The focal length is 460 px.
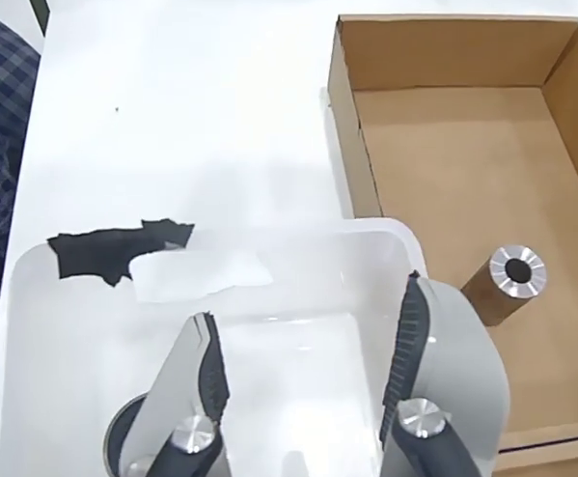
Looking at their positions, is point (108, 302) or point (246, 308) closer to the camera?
point (108, 302)

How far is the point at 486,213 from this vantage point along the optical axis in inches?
14.24

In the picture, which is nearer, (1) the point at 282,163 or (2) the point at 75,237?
(2) the point at 75,237

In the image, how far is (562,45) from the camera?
401mm

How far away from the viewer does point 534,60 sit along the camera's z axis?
0.41 meters

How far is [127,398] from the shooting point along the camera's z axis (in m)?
0.28

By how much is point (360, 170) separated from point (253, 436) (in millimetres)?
191

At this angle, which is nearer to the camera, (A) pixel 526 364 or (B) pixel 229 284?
(B) pixel 229 284

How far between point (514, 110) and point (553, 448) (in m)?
0.31

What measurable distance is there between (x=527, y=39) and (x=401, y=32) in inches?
4.42

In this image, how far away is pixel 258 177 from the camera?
37.8cm

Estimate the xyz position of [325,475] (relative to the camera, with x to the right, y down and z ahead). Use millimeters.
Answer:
(19, 145, 262)

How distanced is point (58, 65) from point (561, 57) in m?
0.44

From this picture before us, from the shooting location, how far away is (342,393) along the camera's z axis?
288 mm

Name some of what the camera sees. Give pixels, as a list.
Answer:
- clear bin (44,348)

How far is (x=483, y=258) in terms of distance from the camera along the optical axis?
34.1 centimetres

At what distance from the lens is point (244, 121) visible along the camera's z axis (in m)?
0.41

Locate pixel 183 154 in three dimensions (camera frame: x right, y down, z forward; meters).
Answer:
(-0.086, -0.063, 0.388)
